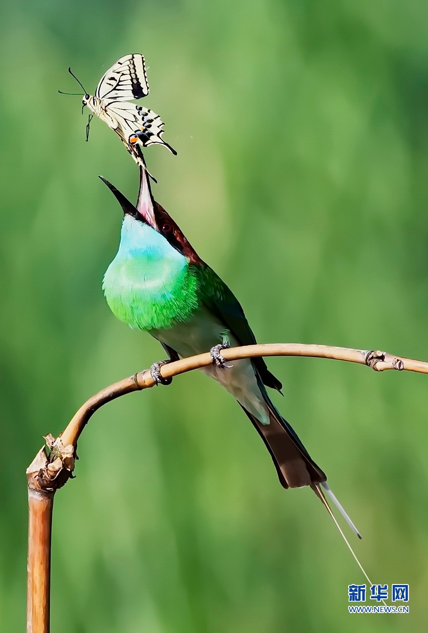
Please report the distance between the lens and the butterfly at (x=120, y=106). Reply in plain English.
The butterfly at (x=120, y=106) is at a depth of 0.630 metres.
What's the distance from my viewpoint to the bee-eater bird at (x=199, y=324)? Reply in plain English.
The bee-eater bird at (x=199, y=324) sits 0.625 metres from the camera.
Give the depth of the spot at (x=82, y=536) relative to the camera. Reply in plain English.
As far as I can tell, the spot at (x=82, y=536) is 0.774 metres from the camera.
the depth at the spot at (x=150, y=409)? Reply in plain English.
The z-distance from the camera to the spot at (x=150, y=409) is 0.776 metres.
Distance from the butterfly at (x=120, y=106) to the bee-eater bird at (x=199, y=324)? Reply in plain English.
The estimated distance from the butterfly at (x=120, y=106) to the bee-eater bird at (x=199, y=324) is 0.131 metres.
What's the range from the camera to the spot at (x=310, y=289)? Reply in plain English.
The scene depth at the spot at (x=310, y=289) is 0.785 metres.
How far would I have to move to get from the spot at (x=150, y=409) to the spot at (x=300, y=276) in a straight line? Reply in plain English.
The 3D distance between the spot at (x=150, y=409) and the spot at (x=300, y=276) comes to 0.141 metres.
